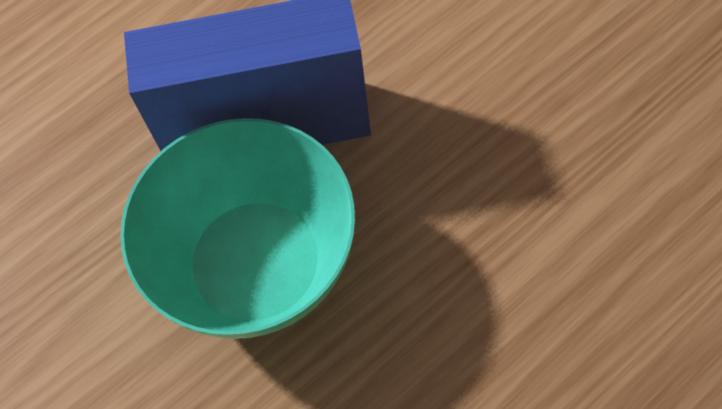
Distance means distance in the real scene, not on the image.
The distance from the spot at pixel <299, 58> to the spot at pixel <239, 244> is 0.11m.
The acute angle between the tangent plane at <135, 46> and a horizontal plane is 0°.
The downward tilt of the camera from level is 65°.
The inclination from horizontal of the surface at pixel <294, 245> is 0°.
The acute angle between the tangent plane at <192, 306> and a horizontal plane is 58°.
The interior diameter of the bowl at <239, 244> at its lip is 0.11m.
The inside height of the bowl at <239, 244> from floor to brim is 0.05m.
